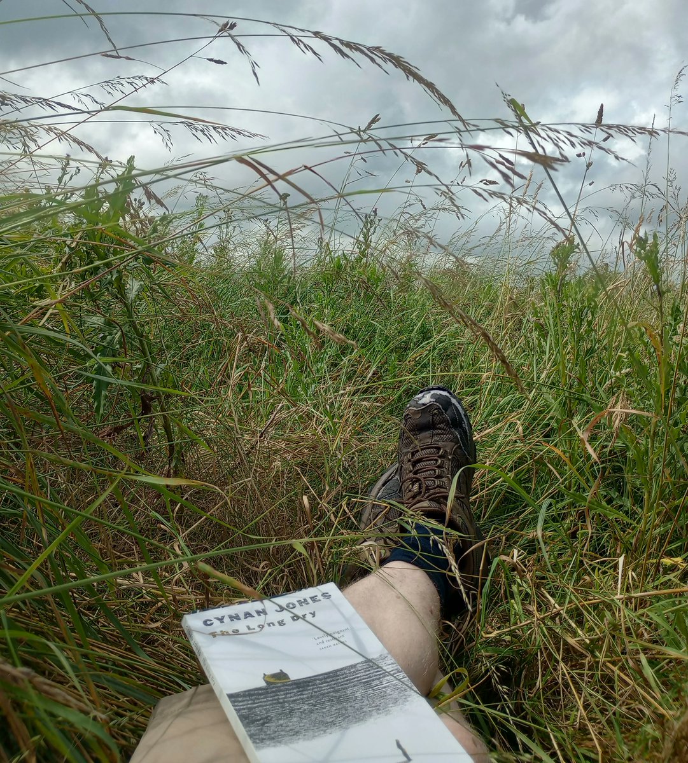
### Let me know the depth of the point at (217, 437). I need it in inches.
roughly 41.8 inches

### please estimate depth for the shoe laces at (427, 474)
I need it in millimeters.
roughly 1128 millimeters

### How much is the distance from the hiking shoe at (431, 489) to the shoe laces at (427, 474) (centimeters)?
roughly 3.0 centimeters

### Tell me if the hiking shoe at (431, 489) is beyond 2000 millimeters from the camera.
nope

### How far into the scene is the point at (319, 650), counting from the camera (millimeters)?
roughly 801 millimeters

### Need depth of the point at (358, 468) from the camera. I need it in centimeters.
roughly 119.9 centimeters

